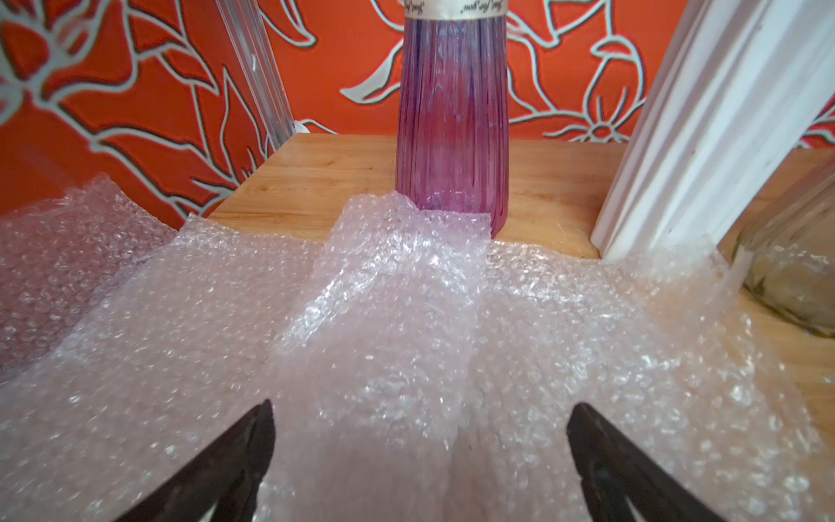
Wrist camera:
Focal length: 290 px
Query: How far to the left or right of where the gripper is pointing is the white vase at pixel (713, 136)?
Result: right: 16.5cm
Query: How far to the left or right of where the gripper is pointing is the purple vase at pixel (451, 136)?
Result: right: 2.0cm
Query: Before grasping, in my camera's picture, do I need to go up or down to point straight at the white vase at pixel (713, 136)?
Result: up
Query: in my own camera frame should I move up or down so I'm pointing straight at the purple vase at pixel (451, 136)
Result: up
Query: How far forward of the tool tip is the purple vase at pixel (451, 136), along the tool axis?
Result: 15.1cm
Query: Is the white vase at pixel (713, 136) beyond where the jaws end up after a 7cm advance along their pointing direction? True or false?
Result: true
